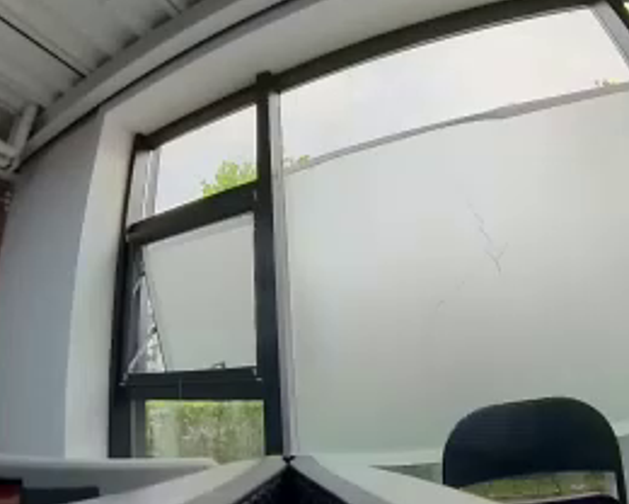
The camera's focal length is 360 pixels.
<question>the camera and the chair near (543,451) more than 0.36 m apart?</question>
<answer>yes</answer>
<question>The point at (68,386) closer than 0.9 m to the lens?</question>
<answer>no</answer>
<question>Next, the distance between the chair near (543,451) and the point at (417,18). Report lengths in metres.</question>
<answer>1.74 m</answer>
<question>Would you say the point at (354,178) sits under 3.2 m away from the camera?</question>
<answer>yes</answer>
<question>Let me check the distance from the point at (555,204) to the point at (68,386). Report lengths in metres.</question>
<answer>2.06 m</answer>
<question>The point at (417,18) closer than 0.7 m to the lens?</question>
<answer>no</answer>
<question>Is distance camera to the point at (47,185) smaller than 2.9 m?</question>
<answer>yes</answer>
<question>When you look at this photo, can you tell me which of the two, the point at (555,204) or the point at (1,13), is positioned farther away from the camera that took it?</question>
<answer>the point at (1,13)</answer>
